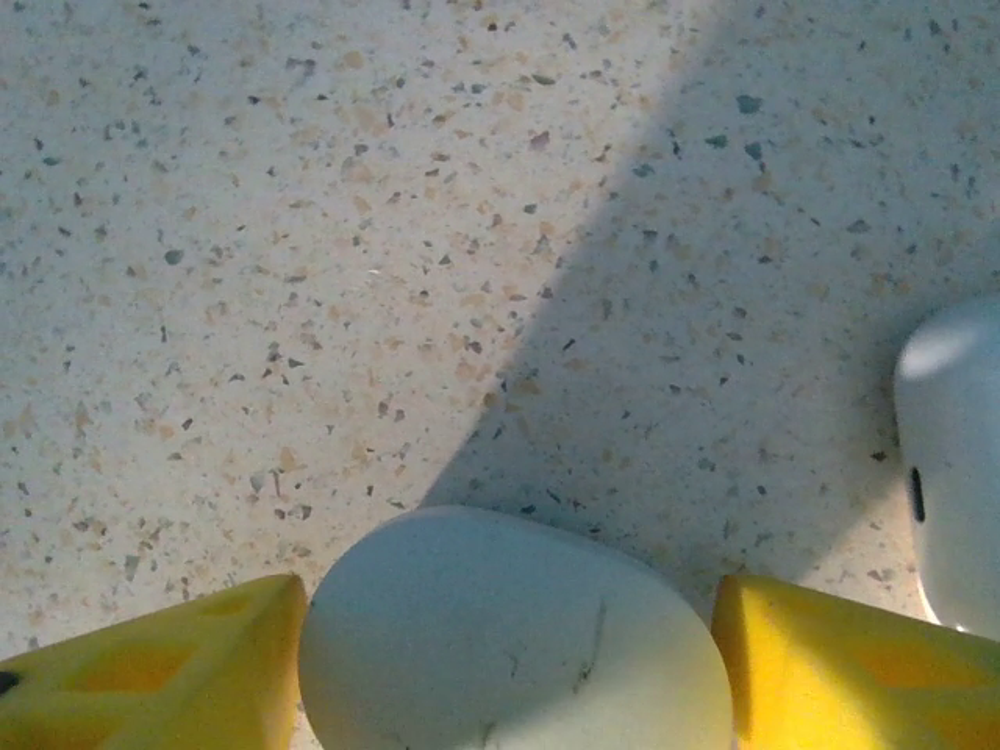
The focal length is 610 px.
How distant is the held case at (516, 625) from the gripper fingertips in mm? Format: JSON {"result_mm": 16}
